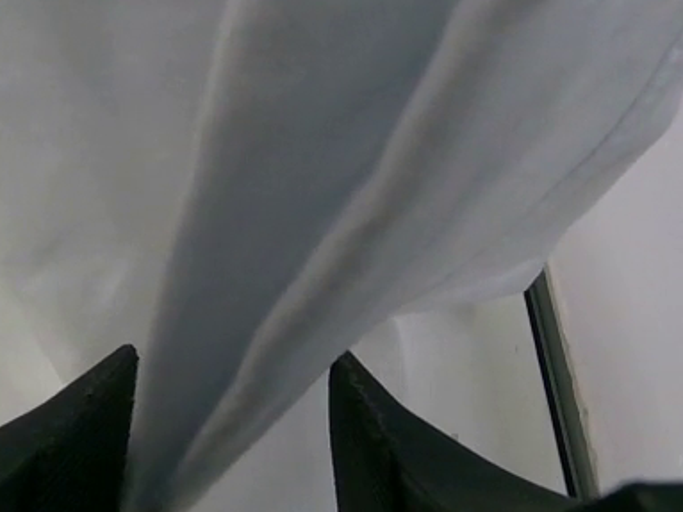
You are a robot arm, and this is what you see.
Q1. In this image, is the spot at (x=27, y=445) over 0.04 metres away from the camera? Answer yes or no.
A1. Yes

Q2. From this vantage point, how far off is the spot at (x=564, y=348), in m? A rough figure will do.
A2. It's roughly 0.33 metres from the lens.

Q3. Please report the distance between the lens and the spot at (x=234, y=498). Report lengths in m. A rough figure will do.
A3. 0.27 metres.

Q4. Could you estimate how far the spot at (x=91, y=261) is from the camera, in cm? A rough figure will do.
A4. Maybe 21 centimetres.

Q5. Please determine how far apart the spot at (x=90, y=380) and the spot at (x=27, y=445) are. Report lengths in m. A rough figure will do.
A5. It's about 0.03 metres.

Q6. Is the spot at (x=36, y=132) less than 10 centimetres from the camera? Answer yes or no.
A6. No

